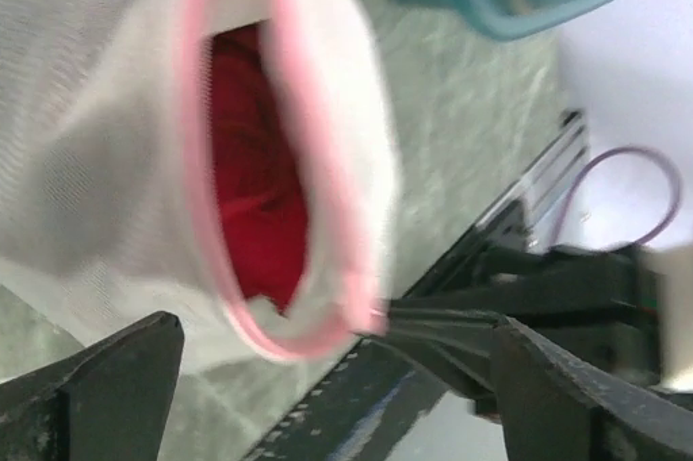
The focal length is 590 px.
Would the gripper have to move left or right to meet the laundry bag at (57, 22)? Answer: Looks like left.
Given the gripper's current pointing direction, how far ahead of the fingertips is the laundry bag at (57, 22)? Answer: Something like 5.7 centimetres.
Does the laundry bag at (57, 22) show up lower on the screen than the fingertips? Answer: No.
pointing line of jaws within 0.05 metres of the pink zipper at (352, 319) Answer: no
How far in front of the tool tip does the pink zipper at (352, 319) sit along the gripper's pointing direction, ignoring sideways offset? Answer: It's 4.7 centimetres.
